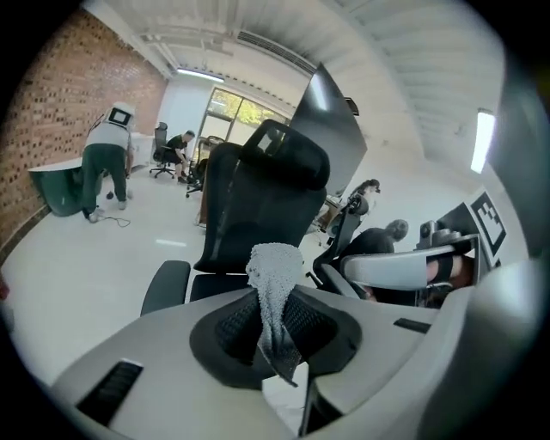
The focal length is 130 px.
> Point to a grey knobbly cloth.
x=273, y=289
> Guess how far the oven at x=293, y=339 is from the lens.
can't see any oven
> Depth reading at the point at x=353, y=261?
10.5 centimetres
